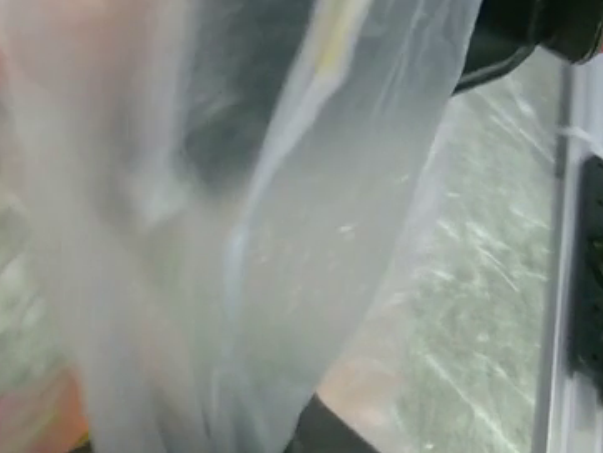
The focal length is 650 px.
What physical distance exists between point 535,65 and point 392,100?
1.716ft

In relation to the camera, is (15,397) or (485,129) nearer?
(15,397)

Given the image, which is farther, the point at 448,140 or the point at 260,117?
the point at 448,140

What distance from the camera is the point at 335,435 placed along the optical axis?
9.2 cm

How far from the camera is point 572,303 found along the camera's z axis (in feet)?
1.532

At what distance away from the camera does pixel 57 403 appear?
10.93 inches

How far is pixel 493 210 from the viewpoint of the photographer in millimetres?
477

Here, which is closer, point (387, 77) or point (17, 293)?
point (387, 77)

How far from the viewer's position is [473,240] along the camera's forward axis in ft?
1.487

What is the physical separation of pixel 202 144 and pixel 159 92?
0.034 feet

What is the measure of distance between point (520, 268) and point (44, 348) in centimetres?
32.3

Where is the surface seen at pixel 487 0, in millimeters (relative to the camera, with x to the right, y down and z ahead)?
(32, -39, 118)

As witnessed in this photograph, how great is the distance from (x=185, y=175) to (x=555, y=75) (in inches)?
22.34

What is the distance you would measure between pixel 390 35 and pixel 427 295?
12.38 inches

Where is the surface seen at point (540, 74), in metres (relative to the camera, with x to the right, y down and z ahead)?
(0.208, -0.132, 0.591)

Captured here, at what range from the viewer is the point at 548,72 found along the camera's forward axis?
0.597m

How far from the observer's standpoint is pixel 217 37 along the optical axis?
0.322 ft

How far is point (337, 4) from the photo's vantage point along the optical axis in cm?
10.3

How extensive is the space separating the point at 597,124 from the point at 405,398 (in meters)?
0.357

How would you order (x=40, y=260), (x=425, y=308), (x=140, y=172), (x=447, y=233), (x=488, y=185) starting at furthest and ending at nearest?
1. (x=488, y=185)
2. (x=447, y=233)
3. (x=425, y=308)
4. (x=40, y=260)
5. (x=140, y=172)

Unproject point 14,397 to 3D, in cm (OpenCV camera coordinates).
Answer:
(-12.4, 7.4, 27.1)

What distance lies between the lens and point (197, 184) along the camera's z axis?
0.105m

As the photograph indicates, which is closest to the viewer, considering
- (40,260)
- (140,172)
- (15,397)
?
(140,172)
